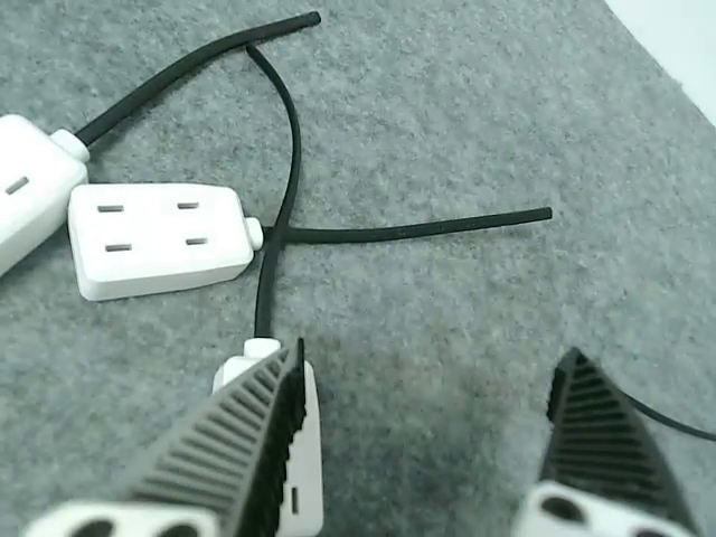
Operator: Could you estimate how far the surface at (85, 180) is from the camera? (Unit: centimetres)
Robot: 14.8 cm.
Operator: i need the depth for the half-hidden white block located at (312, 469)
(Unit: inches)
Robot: 5.6 in.
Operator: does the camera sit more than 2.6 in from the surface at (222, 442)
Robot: Yes.
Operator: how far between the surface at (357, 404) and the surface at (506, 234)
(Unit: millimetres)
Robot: 114 mm.
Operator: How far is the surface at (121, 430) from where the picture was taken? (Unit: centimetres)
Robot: 14.4 cm.
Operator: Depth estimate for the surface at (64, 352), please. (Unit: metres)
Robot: 0.144 m.
